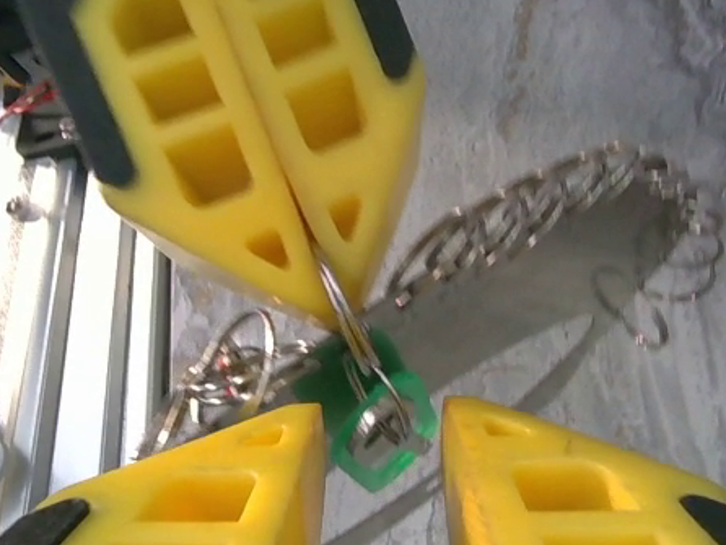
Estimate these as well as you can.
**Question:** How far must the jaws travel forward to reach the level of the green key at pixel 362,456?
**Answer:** Approx. 12 mm.

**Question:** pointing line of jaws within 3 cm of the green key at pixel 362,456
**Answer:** Yep.

